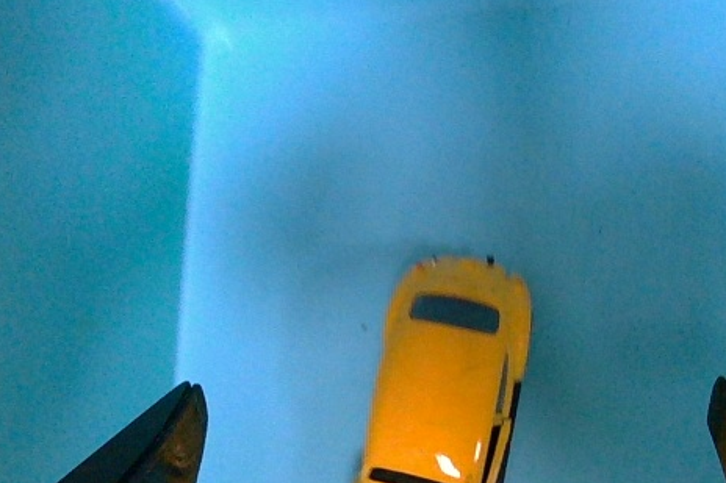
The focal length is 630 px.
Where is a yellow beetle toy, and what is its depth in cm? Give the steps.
Location: (440, 427)
Edge pixels: (370, 414), (510, 439)
Apparent size = √((510 - 370)² + (439 - 414)²) = 142 px
Actual size ≈ 4.1 cm
Depth = focal length × actual size / apparent size = 630 × 4.1 / 142 = 18.2 cm
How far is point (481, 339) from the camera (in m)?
0.179
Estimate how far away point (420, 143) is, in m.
0.232
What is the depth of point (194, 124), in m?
0.244
